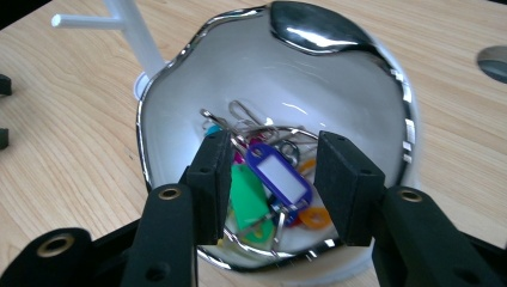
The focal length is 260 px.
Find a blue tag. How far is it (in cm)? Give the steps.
Position in the image: (278, 175)
Endpoints: (250, 148), (307, 205)
Size in the image = √((307 - 250)² + (205 - 148)²) = 81 px
Actual size ≈ 4.6 cm
Distance = focal length · actual size / size in the image = 260 · 4.6 / 81 = 14.8 cm
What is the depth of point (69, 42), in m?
0.324
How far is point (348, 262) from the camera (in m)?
0.150
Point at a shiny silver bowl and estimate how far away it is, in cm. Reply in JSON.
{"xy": [179, 95], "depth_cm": 15.6}
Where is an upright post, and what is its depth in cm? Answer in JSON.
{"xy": [134, 30], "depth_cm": 19.1}
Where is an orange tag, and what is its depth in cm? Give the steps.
Position in the image: (315, 217)
Endpoints: (315, 207), (315, 229)
Size in the image = 229 - 207 = 22 px
Actual size ≈ 1.2 cm
Distance = focal length · actual size / size in the image = 260 · 1.2 / 22 = 14.2 cm
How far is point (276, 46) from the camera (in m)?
0.150
